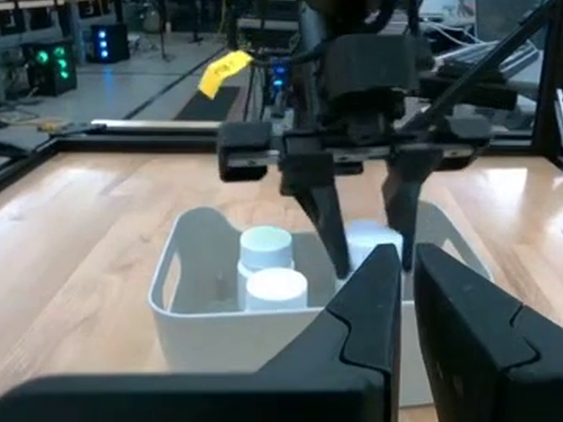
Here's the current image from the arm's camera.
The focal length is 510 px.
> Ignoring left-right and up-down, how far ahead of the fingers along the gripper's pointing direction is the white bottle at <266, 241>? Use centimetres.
Along the gripper's pointing direction, the white bottle at <266, 241> lies ahead of the fingertips by 20.8 cm.
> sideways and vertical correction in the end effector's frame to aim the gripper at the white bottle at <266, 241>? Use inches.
The alignment correction needed for the white bottle at <266, 241> in the gripper's own frame is 2.8 in left and 4.2 in down.
